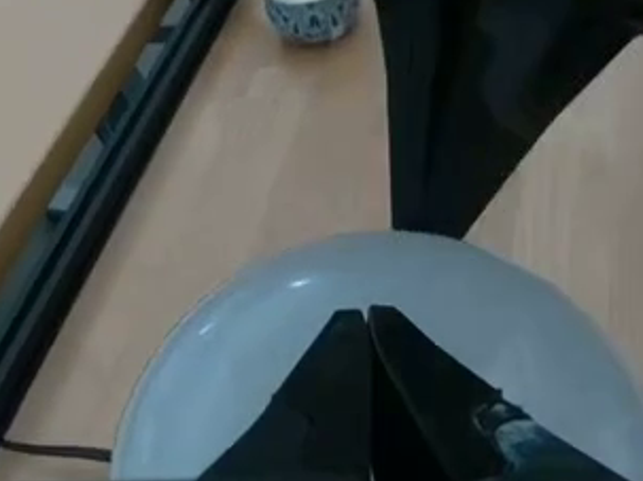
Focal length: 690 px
Operator: Estimate how far the spot at (100, 202) lies from the spot at (113, 20) in the physical scene. Report lengths in cm. Just the number.
Robot: 13.8
Operator: The spot at (35, 85) is how far from the camera in cm? Just the number.
Robot: 41.5
Operator: the depth at the spot at (107, 145) in cm? Just the number.
Robot: 39.3
Operator: By what amount is the spot at (113, 20) deeper than the spot at (444, 357) in cm? Just the number.
Robot: 35.0
Operator: Out of the spot at (100, 202) and the spot at (7, 18), which is closer in?
Robot: spot at (100, 202)
Operator: Estimate the camera's range to the spot at (402, 395). Report lengths in cm. Just the number.
Robot: 7.8
Operator: The spot at (35, 85) and the spot at (402, 395): distance in cm? Just the number.
Robot: 40.1
